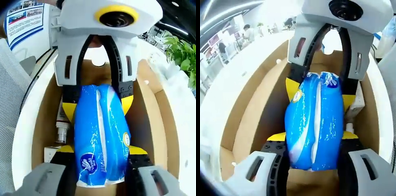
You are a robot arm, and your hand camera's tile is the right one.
I need to know: is the spot at pixel (319,139) over 0.1 m from the camera? Answer yes or no.

no

I need to know: is the spot at pixel (344,66) over 0.2 m from the camera? Answer yes or no.

no

I need to know: is the spot at pixel (277,58) over 0.3 m from the camera? Answer yes or no.

no

